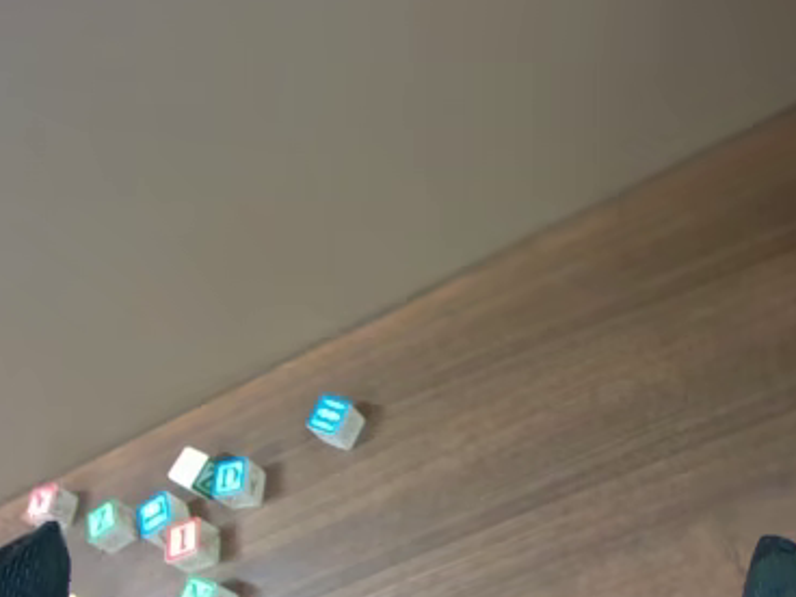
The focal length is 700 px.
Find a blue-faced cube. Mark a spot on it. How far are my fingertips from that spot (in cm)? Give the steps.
Where the fingertips would meet: at (405, 569), depth ≈ 9.5 cm
Blue-faced cube: at (161, 509), depth ≈ 57.9 cm
Forward = object depth − fingertip depth = 57.9 − 9.5 = 48.4 cm
Right of the fingertips ≈ -20.3 cm
Down from the fingertips ≈ 12.9 cm
Distance = √(forward² + right² + down²) = √(48.4² + (-20.3)² + 12.9²) = 54.0 cm
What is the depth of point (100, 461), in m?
0.69
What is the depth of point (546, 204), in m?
0.62
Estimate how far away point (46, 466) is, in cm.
69.1
